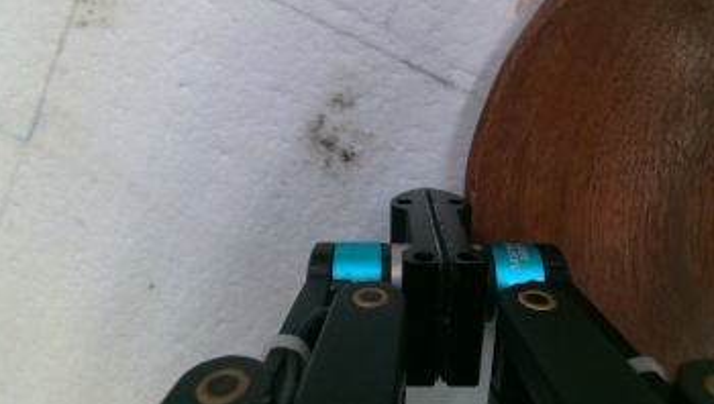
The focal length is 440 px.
point-to-point distance the bowl at (653, 133)–the spot at (323, 215) - 7 cm
nearest to cam (the bowl at (653, 133)|the spot at (323, 215)) - the bowl at (653, 133)
the spot at (592, 145) depth from viewpoint - 8 cm
sensor-to-spot at (23, 356) distance - 13 cm
the spot at (23, 356) → the spot at (66, 274) length - 3 cm
3D dist the spot at (86, 356) to the spot at (3, 256) - 4 cm
range to the spot at (86, 356) - 13 cm
the spot at (66, 274) distance from viewpoint - 13 cm
